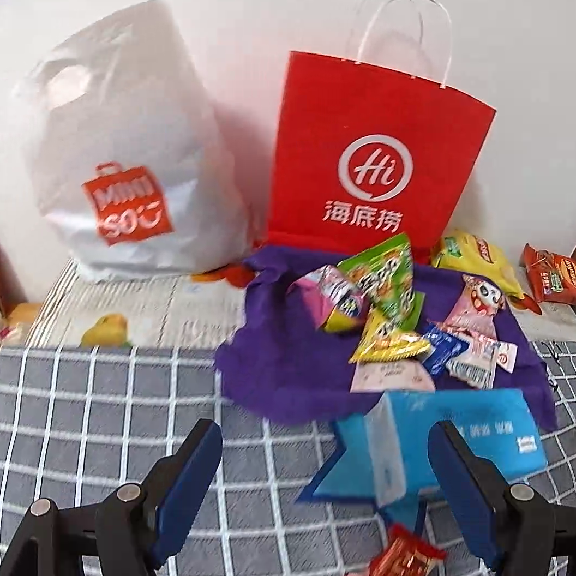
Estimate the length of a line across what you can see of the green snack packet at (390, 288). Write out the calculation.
Physical span ≈ 7.7 cm
Edge pixels: (371, 248), (407, 322)
Span in the image = sqrt((407 - 371)^2 + (322 - 248)^2) = 82 px
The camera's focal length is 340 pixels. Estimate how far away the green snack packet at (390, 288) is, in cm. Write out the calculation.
Distance from the camera = focal length * physical span / span in the image = 340 * 7.7 / 82 = 31.9 cm
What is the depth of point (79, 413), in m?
0.240
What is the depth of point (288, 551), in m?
0.216
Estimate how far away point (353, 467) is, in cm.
27.3
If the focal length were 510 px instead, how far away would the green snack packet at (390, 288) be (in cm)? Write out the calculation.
Distance from the camera = focal length * physical span / span in the image = 510 * 7.7 / 82 = 47.9 cm
